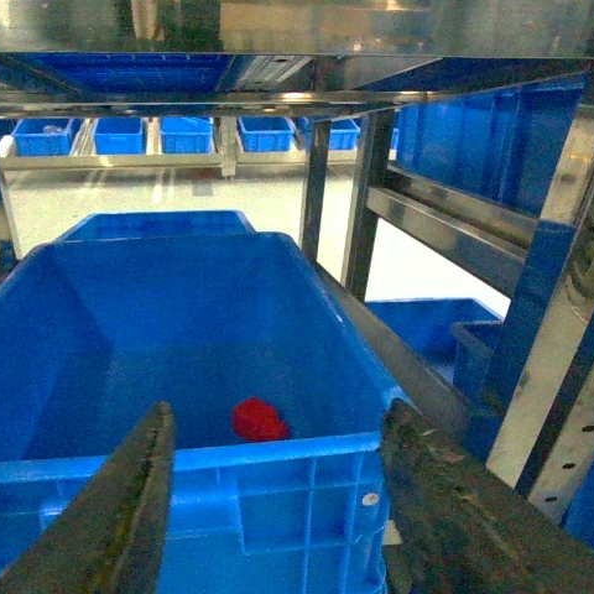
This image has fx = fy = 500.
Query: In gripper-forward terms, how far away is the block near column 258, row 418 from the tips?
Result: 312 mm
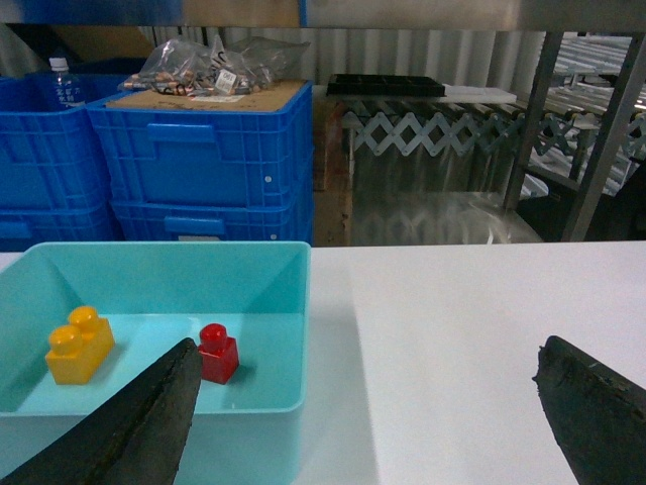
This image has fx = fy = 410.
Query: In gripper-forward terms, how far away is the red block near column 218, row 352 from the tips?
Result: 212 mm
